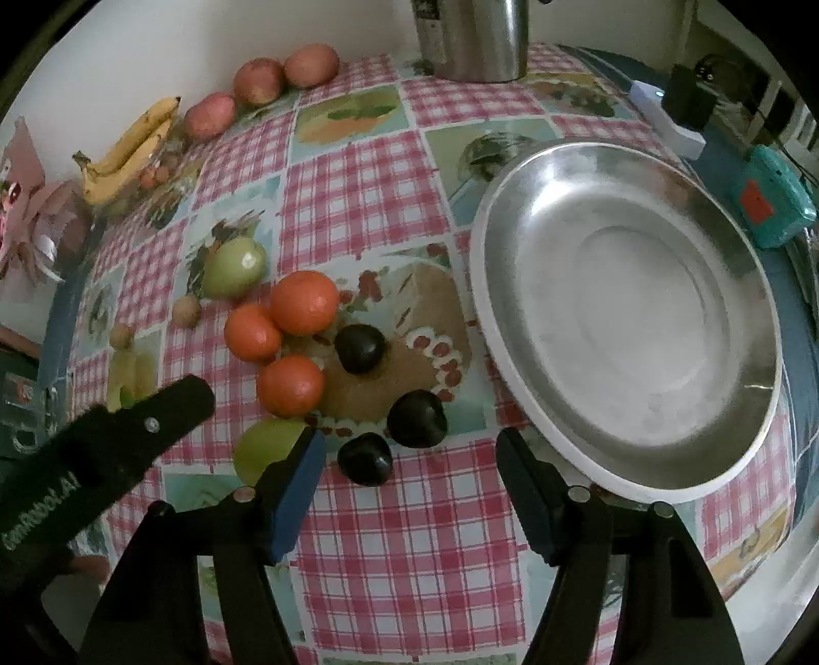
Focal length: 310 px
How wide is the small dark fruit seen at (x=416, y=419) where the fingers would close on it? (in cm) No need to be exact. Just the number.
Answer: 3
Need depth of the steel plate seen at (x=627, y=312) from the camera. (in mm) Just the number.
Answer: 151
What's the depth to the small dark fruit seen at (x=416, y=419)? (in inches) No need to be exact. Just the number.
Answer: 5
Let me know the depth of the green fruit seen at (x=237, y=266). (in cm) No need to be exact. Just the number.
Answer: 17
